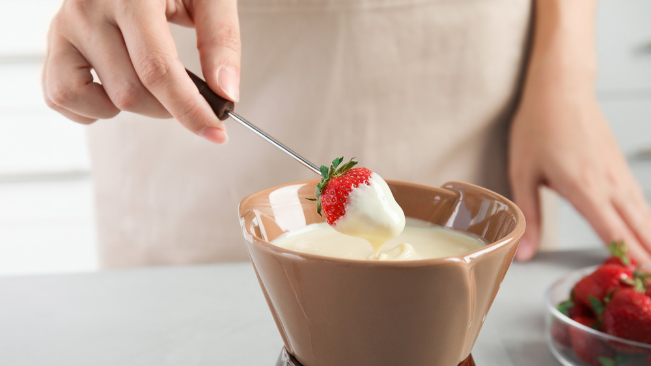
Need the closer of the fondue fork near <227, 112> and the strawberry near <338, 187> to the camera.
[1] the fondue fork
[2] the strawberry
2
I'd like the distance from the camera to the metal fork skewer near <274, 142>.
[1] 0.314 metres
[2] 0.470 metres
2
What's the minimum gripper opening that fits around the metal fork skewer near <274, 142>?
0.003 metres.
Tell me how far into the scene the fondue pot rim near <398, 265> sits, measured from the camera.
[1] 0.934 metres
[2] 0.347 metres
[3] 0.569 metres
2
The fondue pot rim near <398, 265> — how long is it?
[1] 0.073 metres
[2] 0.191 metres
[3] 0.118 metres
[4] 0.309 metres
3
